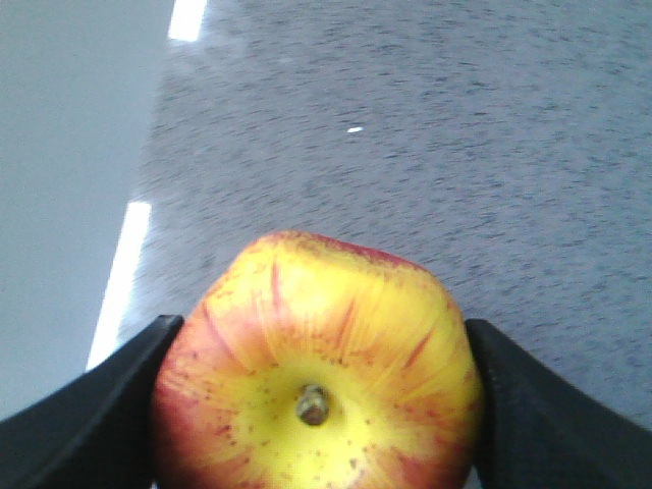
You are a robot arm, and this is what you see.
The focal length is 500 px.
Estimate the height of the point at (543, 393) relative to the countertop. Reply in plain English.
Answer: It's 19.7 centimeters up.
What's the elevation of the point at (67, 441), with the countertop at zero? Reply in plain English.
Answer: Its height is 21.0 centimeters.
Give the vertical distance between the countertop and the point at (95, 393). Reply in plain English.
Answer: Its height is 19.8 centimeters.
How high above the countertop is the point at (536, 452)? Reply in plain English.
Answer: Its height is 20.1 centimeters.
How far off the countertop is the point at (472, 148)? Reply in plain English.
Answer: It's 0.0 centimeters up.
